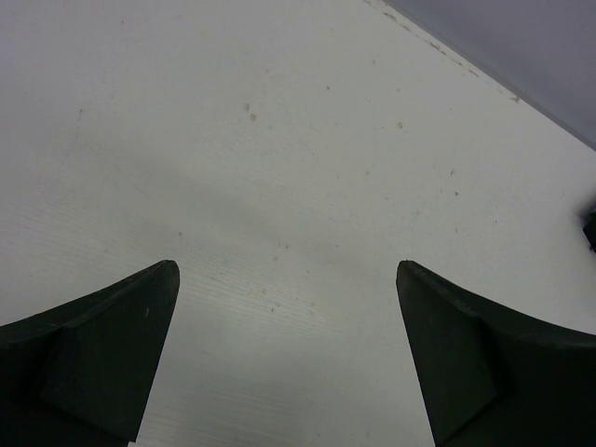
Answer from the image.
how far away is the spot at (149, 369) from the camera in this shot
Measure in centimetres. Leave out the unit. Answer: 12.8
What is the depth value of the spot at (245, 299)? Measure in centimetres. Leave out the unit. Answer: 31.1
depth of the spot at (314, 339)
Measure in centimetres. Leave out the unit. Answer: 32.9
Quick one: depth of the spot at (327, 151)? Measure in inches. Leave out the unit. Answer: 15.0
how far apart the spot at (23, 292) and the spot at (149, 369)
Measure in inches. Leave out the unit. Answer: 7.1
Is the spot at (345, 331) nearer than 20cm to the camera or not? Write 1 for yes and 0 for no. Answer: 0
